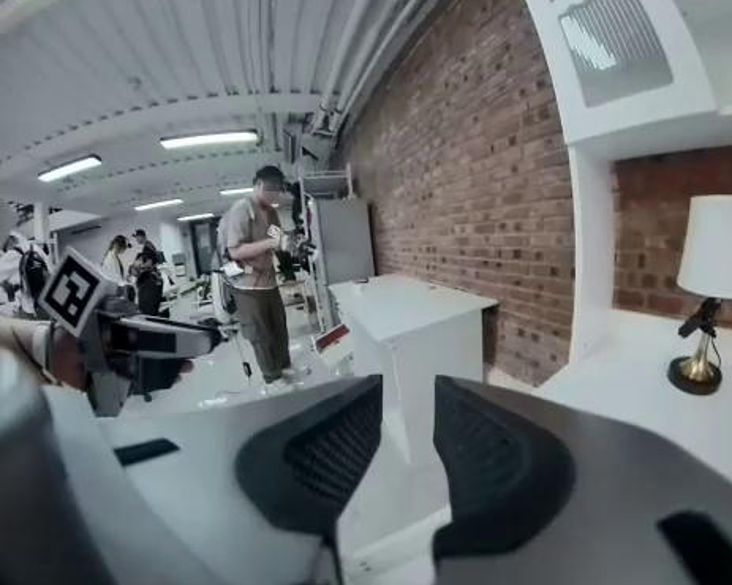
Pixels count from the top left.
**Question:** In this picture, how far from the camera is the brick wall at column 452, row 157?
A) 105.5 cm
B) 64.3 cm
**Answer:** A

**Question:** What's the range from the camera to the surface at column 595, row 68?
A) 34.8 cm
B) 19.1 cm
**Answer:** B

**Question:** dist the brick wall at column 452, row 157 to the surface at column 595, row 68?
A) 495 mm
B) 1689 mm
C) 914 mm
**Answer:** C

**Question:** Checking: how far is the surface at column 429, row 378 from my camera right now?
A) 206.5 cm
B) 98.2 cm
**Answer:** B

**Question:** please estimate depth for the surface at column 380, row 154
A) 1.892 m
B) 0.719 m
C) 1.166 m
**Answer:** A

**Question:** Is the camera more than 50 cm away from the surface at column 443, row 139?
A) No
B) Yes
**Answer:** B

